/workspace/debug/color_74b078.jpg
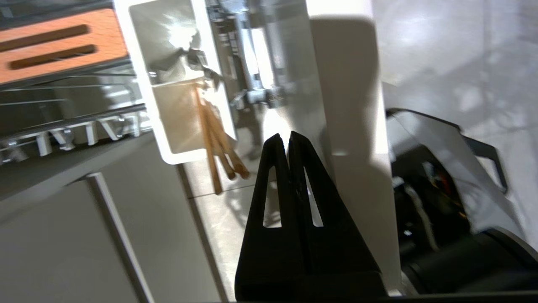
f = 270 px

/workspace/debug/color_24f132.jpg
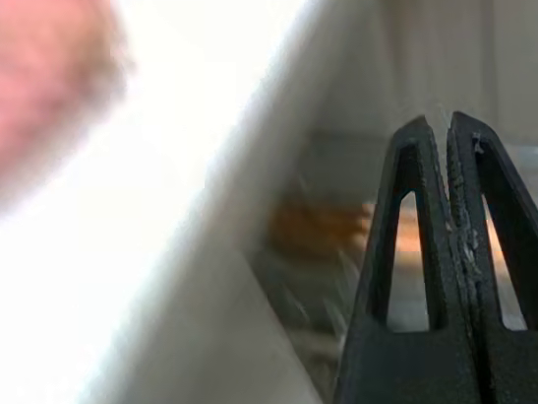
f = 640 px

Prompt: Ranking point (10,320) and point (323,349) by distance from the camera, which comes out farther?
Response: point (323,349)

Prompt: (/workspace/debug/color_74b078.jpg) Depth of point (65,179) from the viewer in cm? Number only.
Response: 42.0

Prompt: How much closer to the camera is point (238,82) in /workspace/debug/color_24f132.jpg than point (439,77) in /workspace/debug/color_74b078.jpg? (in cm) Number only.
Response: 60.7

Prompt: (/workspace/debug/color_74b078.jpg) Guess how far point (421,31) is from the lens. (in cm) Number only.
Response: 80.6

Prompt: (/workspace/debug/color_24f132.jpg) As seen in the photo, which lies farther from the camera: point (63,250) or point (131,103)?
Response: point (131,103)

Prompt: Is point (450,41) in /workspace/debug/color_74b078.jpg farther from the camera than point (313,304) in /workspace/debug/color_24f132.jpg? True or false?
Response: True

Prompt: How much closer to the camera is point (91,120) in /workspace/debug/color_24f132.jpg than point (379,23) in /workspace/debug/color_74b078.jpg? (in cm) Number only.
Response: 53.7

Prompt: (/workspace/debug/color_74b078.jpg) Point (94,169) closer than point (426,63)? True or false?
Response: True

